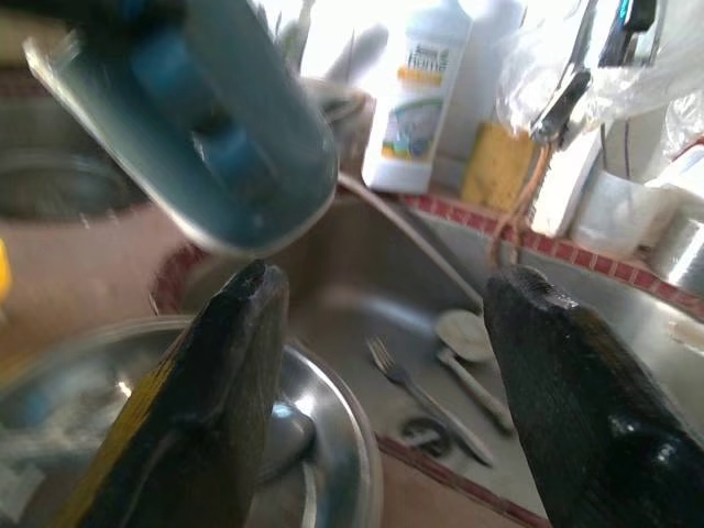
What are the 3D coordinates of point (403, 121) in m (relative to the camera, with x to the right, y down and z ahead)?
(0.052, -0.143, 0.471)

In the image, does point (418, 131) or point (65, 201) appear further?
point (65, 201)

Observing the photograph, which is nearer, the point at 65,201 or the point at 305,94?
the point at 305,94

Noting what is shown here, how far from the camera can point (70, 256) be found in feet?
0.962

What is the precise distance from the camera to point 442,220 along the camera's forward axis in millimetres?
504

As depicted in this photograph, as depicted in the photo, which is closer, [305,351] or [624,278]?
[305,351]

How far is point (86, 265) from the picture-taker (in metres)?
0.288

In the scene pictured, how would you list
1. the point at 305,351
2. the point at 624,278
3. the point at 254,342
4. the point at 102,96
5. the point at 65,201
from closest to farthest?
the point at 254,342
the point at 102,96
the point at 305,351
the point at 624,278
the point at 65,201

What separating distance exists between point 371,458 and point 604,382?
128 mm

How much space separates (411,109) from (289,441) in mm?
372

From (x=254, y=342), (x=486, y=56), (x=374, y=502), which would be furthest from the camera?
(x=486, y=56)

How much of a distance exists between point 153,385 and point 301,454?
14.4 cm

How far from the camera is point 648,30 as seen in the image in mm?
277

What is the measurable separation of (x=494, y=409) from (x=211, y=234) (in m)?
0.388

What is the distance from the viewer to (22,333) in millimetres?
228

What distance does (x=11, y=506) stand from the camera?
0.154m

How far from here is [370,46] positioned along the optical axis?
1.835ft

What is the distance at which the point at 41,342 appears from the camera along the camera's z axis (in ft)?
0.739

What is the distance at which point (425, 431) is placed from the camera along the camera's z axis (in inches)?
16.75

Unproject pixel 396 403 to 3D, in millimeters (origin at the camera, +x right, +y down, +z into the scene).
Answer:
(43, 150, 449)

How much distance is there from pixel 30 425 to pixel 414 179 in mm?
417

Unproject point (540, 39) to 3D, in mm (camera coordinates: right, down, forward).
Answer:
(171, -199, 404)
